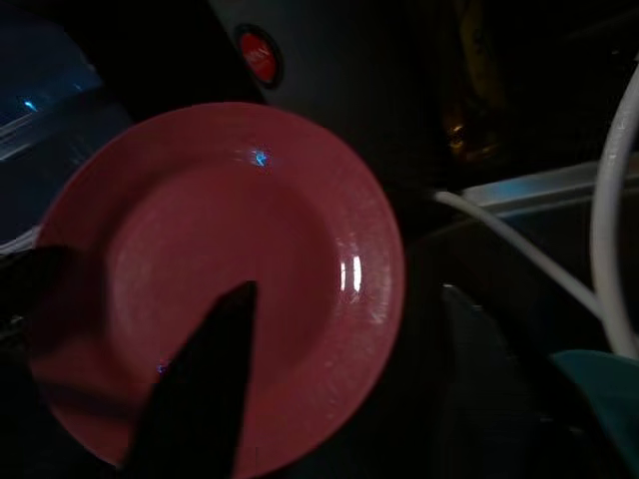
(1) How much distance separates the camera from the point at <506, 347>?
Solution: It's roughly 7.8 cm from the lens.
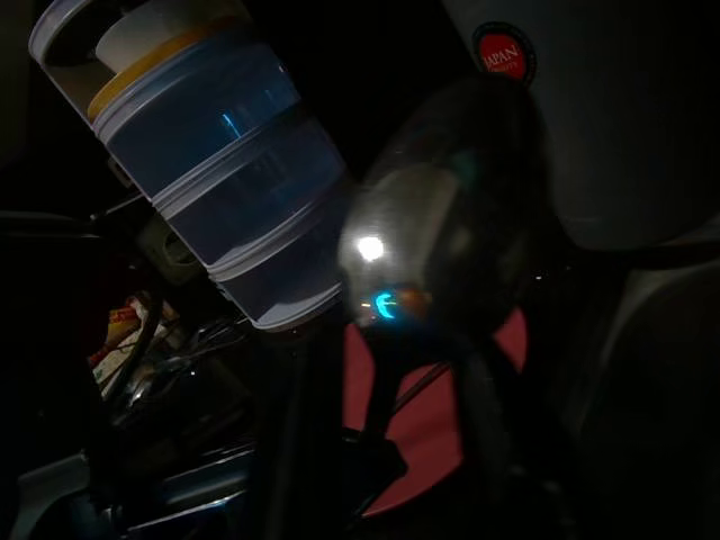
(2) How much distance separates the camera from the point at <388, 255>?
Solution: It's roughly 9.1 cm from the lens.
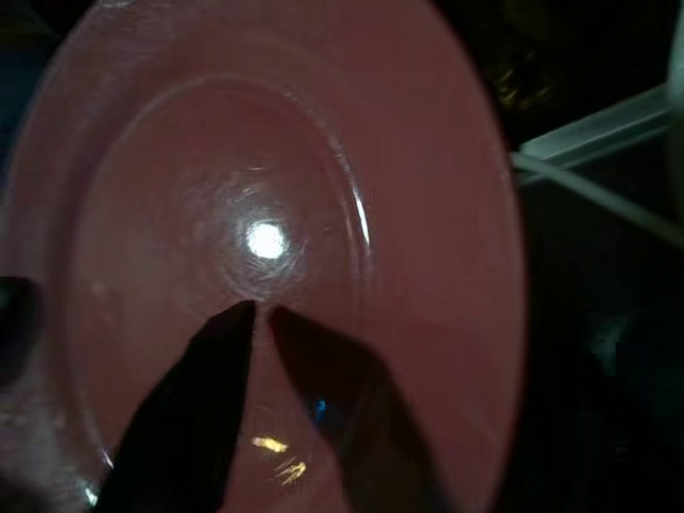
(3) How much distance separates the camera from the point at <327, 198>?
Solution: It's roughly 11.1 cm from the lens.
